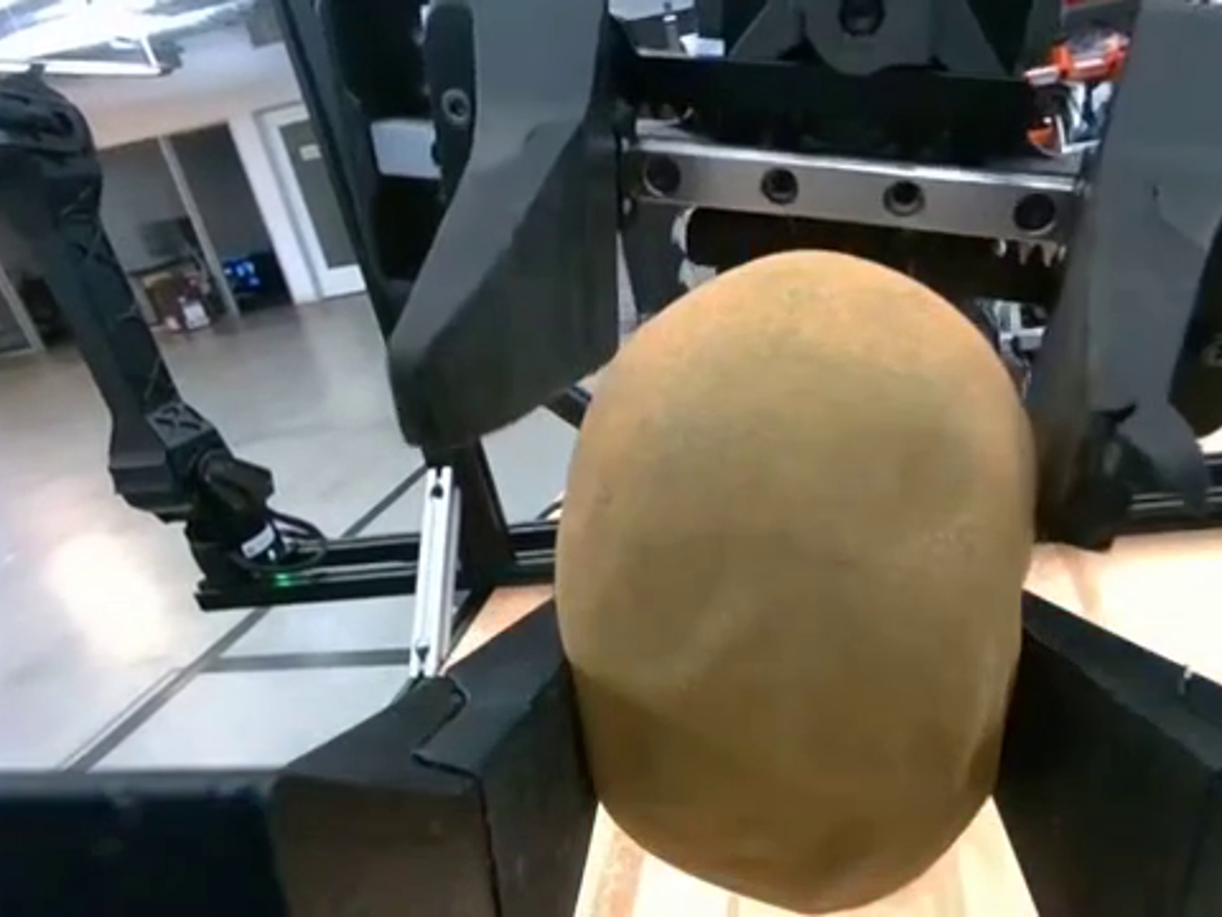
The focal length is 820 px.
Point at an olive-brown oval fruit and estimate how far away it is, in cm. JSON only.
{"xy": [800, 520], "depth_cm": 6.3}
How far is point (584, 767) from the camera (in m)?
0.085
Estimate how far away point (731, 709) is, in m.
0.066
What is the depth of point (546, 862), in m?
0.074
